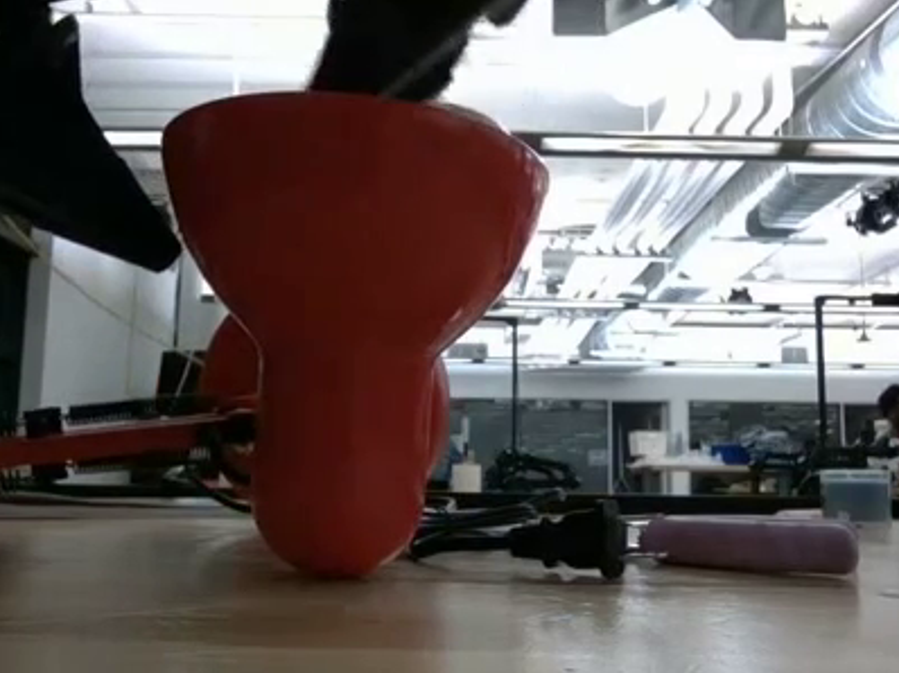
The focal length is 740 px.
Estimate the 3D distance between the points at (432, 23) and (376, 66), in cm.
2.0
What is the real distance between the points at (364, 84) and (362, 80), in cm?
0.1
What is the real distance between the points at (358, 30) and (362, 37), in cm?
0.2
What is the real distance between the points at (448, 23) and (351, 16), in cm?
2.7
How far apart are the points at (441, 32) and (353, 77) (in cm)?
2.8
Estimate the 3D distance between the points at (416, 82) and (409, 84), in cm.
0.3
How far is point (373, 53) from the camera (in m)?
0.208
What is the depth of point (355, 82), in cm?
21.0
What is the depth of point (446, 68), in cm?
31.9
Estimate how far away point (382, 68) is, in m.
0.209
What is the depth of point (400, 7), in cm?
20.5
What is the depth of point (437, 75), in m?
0.304
